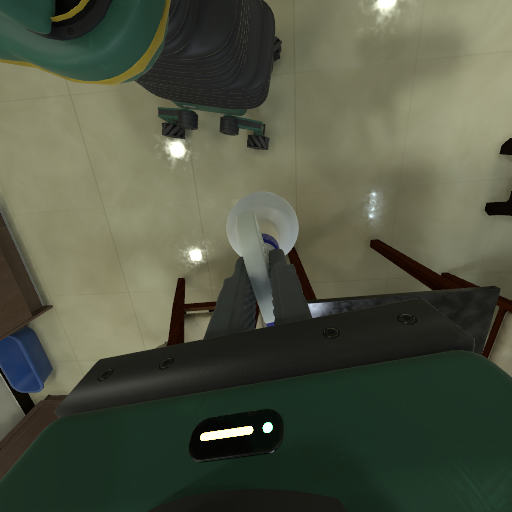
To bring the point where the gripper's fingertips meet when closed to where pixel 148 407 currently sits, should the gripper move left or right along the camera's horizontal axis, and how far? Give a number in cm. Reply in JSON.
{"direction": "left", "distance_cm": 3.2}

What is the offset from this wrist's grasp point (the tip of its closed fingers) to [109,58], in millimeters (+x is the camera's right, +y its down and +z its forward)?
(-154, -209, 46)

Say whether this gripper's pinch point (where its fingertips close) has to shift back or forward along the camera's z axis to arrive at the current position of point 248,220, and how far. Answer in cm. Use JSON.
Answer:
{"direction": "back", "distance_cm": 3.2}

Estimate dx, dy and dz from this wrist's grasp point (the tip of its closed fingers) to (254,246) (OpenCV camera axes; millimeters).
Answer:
(-6, -14, -40)

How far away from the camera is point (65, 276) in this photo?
162.1 centimetres

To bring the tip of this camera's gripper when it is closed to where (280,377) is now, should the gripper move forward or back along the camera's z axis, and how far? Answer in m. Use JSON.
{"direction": "back", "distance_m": 0.128}

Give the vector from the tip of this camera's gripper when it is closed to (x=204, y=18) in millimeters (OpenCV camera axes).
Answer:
(-108, -479, 267)

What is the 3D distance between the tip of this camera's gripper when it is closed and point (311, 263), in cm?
139.7

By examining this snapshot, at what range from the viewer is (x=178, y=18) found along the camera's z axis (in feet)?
1.30

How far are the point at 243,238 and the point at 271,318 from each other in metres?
0.06

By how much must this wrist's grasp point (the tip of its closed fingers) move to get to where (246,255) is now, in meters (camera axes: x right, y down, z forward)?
(-0.012, -0.009, -0.039)

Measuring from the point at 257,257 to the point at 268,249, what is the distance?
47mm

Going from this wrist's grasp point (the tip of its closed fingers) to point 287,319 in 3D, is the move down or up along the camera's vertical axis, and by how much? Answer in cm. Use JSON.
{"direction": "down", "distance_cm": 1.7}

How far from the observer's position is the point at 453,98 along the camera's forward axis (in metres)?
1.19

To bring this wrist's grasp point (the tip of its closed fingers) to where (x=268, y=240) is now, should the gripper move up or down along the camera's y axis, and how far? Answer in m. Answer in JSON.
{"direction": "up", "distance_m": 0.022}

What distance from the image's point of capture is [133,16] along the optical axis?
21.5cm

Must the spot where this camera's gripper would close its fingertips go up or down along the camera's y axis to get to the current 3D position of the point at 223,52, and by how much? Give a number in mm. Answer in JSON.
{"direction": "up", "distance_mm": 460}

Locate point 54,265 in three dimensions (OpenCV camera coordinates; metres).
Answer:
(-1.407, 0.066, 1.594)

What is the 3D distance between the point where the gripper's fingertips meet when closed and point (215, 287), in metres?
1.48

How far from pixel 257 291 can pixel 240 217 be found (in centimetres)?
5.2
